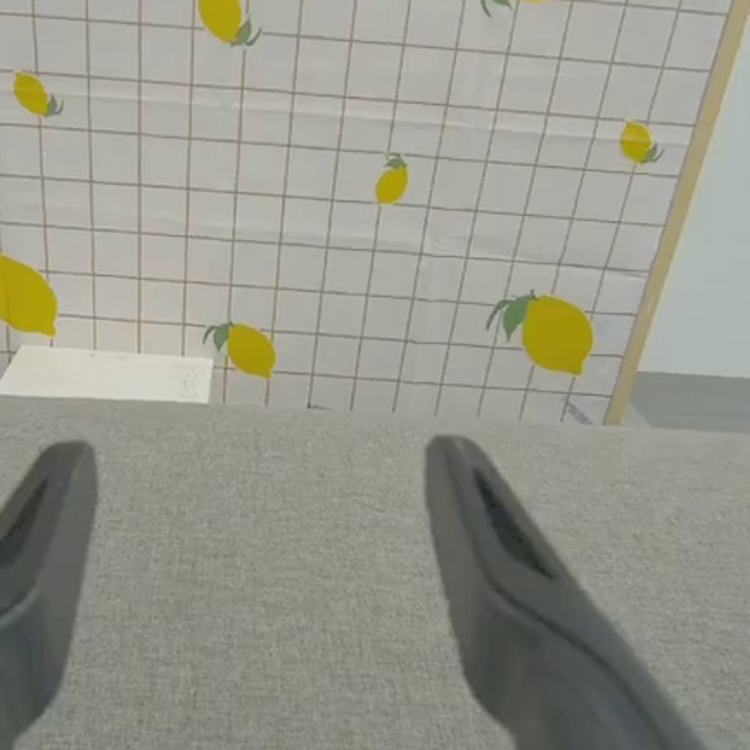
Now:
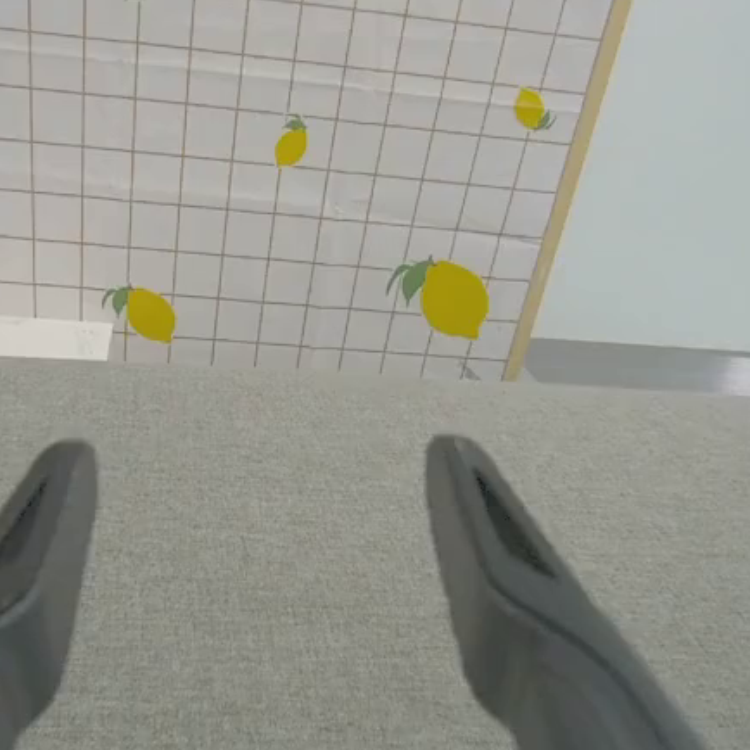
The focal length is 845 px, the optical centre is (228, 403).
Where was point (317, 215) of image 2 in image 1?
[416, 251]
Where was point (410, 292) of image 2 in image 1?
[511, 327]
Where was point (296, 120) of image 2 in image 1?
[396, 158]
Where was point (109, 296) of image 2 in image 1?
[211, 332]
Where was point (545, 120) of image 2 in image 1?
[652, 152]
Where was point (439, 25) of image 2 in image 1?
[543, 62]
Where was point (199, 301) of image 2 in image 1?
[298, 337]
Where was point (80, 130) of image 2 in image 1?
[185, 173]
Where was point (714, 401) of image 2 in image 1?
out of view
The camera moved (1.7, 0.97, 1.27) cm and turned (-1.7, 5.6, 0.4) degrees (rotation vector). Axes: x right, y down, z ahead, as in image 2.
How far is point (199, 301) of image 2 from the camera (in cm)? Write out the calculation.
In image 1: (298, 337)
Lens distortion: small
Without the rotation = (298, 337) rotated by (1.7, -5.6, -0.4) degrees = (215, 312)
Disparity in x = 215 − 199 = 16 px
Pixels from centre = 215 − 228 = -13 px
Depth = (focal length × move right − pixels from centre × move ahead) ÷ disparity = (845 × 1.7 − (-13) × 1.27) ÷ 16 = (1436.5 − (-16.51)) ÷ 16 = 1453.01 ÷ 16 = 90.8 cm
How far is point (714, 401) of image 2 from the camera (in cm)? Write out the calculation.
In image 1: out of view, so can't triangulate
Depth by eye ≈ 45.1 cm
